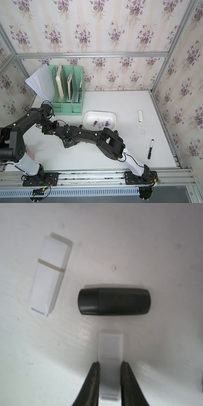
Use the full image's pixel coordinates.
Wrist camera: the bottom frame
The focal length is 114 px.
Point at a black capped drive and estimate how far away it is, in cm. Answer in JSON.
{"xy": [113, 299], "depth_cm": 8.0}
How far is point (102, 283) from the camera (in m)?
0.08
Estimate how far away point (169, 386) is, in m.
0.09
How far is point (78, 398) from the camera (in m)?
0.06
